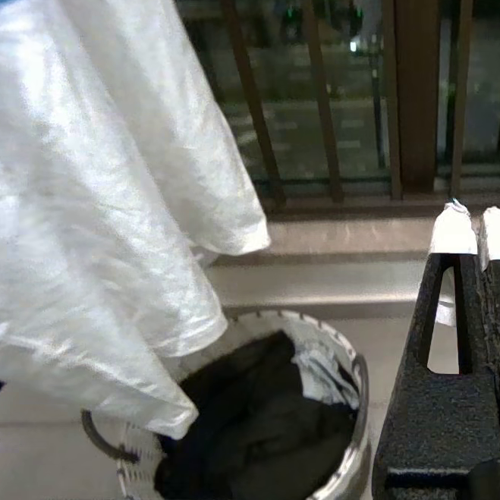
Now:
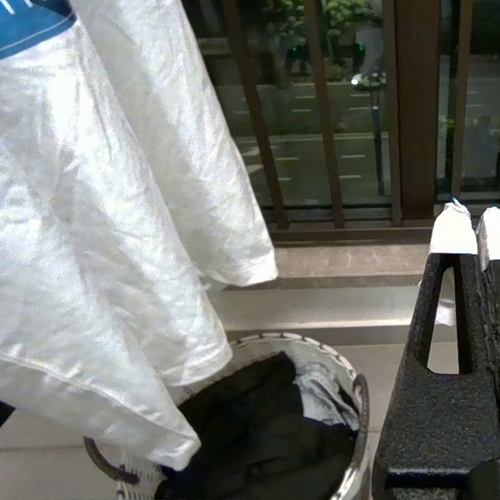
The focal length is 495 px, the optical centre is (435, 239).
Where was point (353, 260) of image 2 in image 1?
[352, 235]
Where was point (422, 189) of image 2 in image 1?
[423, 161]
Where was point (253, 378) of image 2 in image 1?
[251, 357]
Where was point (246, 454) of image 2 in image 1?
[245, 434]
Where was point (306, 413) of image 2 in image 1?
[305, 392]
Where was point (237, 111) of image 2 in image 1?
[232, 77]
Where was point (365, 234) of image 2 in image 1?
[363, 208]
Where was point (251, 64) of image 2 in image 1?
[242, 27]
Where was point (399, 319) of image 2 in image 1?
[399, 294]
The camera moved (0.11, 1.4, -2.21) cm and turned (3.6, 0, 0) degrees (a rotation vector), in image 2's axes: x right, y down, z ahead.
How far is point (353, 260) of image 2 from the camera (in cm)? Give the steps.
Same point in image 1: (352, 235)
Lens distortion: small
With the camera's turn undone = (352, 235) rotated by (-3.6, 0, 0) degrees = (352, 266)
Parallax in y = 266 - 260 = 6 px, too small to triangulate
Depth ≈ 108.4 cm
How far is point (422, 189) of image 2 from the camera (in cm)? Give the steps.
Same point in image 1: (423, 161)
Lens distortion: small
With the camera's turn undone = (423, 161) rotated by (-3.6, 0, 0) degrees = (423, 193)
Parallax in y = 193 - 189 = 4 px, too small to triangulate
Depth ≈ 106.3 cm
